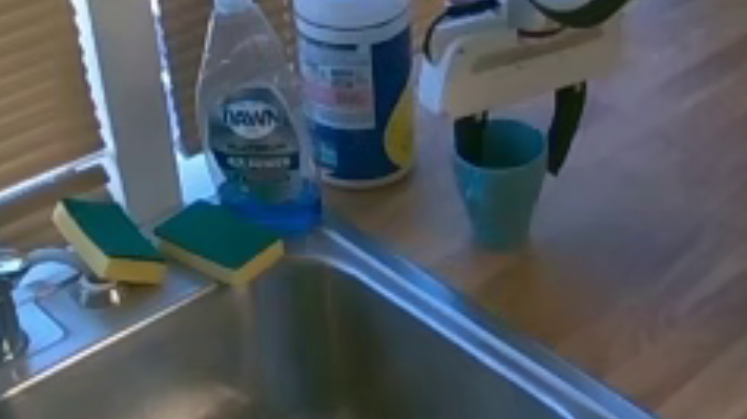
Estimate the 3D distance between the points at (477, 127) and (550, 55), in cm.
8.7
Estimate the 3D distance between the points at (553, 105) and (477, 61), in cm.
13.2
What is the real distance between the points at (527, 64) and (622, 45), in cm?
10.3
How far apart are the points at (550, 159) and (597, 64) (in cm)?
10.7
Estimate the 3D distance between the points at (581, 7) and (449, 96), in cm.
18.5
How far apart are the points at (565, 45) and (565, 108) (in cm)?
7.1
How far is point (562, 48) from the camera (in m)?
1.077
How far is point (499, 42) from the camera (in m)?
1.031
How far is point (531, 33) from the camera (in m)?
1.036
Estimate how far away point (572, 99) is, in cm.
112.2
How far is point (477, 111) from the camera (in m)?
1.062
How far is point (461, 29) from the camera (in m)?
1.015
